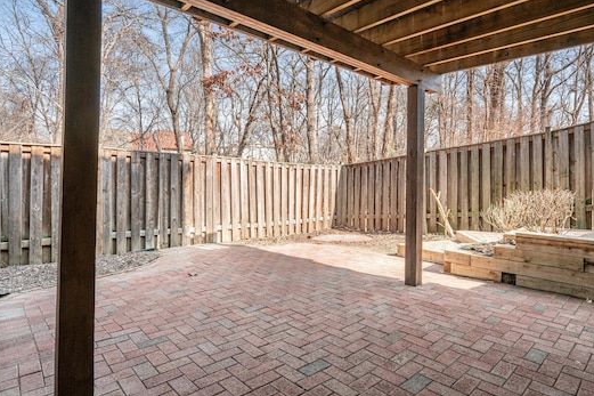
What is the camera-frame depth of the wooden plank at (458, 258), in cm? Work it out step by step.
Opposite edges: (443, 255), (470, 258)
Physical span across the line of sight ~ 35.9 cm
Span in pixels = sqrt((470 - 443)**2 + (258 - 255)**2) = 27 px
Focal length ~ 340 px
Depth = focal length * physical span / span in pixels = 340 * 35.9 / 27 = 452.1 cm
